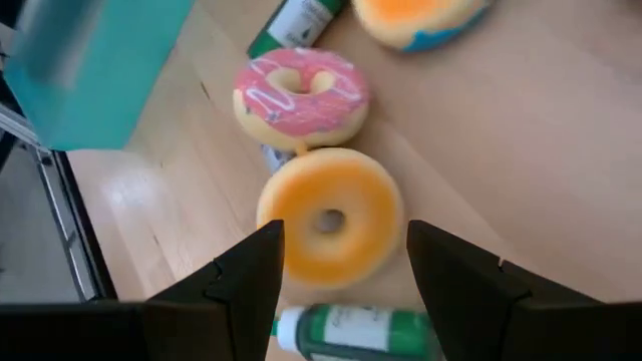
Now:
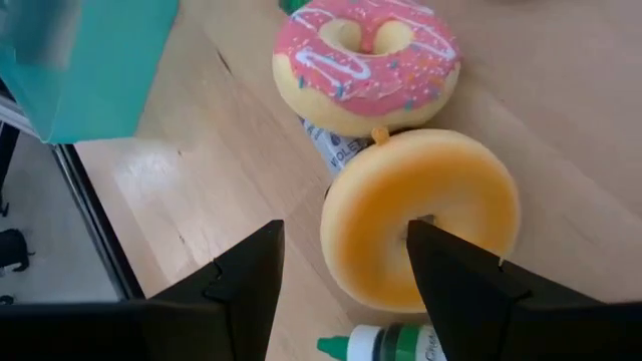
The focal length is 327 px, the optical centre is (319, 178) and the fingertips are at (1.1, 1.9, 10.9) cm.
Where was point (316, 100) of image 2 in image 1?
[257, 123]
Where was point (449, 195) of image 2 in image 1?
[348, 195]
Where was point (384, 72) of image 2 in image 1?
[305, 106]
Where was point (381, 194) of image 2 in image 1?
[297, 191]
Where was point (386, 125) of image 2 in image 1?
[305, 143]
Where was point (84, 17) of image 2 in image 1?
[92, 47]
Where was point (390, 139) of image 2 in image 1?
[308, 153]
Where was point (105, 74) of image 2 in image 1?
[105, 94]
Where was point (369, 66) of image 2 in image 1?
[295, 102]
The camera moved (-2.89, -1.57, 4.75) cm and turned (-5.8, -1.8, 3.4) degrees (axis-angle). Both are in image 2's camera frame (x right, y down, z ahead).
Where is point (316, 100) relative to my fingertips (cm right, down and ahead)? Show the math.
Same point in image 1: (257, 123)
Lens distortion: small
Without the rotation = (257, 123) rotated by (5.8, 1.8, -3.4) degrees = (262, 92)
Disparity in x = 262 − 316 = -54 px
Pixels from centre = 262 − 319 = -57 px
Depth = (focal length × move right − pixels from centre × move ahead) / disparity = (327 × (-2.89) − (-57) × 4.75) / (-54) = (-945.03 − (-270.75)) / (-54) = -674.28 / (-54) = 12.5 cm
Right of the camera = (x − centre x) × depth / focal length = (316 − 319) × 12.5 / 327 = -0.1 cm
Down from the camera = (y − centre y) × depth / focal length = (100 − 178) × 12.5 / 327 = -3.0 cm
Offset = (right, down, depth) − fingertips = (-0.1, -3.0, 12.5) − (1.1, 1.9, 10.9) = (-1.2, -4.9, 1.6) cm
Would the fingertips close on that exact spot? no
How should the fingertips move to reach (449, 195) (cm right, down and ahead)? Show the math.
Same point in image 1: (348, 195)
Lens distortion: small
Without the rotation = (348, 195) rotated by (5.8, 1.8, -3.4) degrees = (358, 160)
Disparity in x = 358 − 449 = -91 px
Pixels from centre = 358 − 319 = 39 px
Depth = (focal length × move right − pixels from centre × move ahead) / disparity = (327 × (-2.89) − 39 × 4.75) / (-91) = (-945.03 − 185.25) / (-91) = -1130.28 / (-91) = 12.4 cm
Right of the camera = (x − centre x) × depth / focal length = (449 − 319) × 12.4 / 327 = 4.9 cm
Down from the camera = (y − centre y) × depth / focal length = (195 − 178) × 12.4 / 327 = 0.6 cm
Offset = (right, down, depth) − fingertips = (4.9, 0.6, 12.4) − (1.1, 1.9, 10.9) = (3.8, -1.3, 1.5) cm
Would the fingertips close on that exact spot? no
